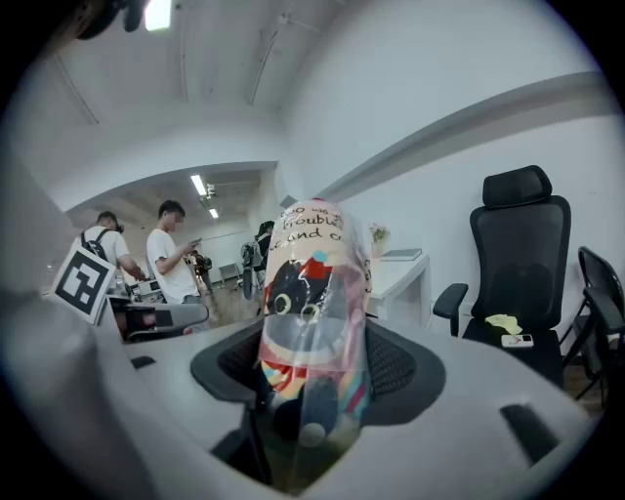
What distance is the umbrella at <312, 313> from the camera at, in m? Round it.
0.07 meters.
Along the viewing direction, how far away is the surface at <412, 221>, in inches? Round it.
35 inches.
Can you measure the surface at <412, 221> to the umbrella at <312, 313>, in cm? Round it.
109 centimeters.
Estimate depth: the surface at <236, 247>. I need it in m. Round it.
5.57 meters.
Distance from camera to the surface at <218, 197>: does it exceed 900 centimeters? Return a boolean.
False
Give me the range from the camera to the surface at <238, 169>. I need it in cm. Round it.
169 centimeters.
